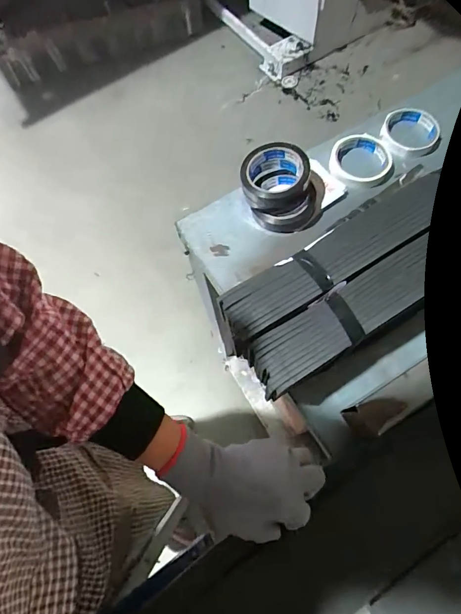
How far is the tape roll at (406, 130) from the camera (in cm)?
63.0
